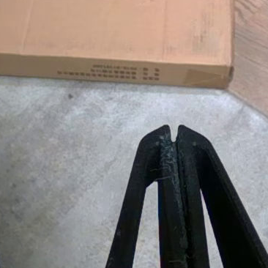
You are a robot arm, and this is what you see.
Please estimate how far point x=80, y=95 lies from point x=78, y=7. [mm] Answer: Best guess: 162mm.
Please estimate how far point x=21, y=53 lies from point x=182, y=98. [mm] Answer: Best guess: 299mm.
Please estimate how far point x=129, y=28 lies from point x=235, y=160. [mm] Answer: Best guess: 303mm.
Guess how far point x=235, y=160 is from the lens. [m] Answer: About 0.828m.
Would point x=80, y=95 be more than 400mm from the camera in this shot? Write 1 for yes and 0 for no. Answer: 1
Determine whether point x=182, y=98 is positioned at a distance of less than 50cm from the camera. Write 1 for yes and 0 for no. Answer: 0
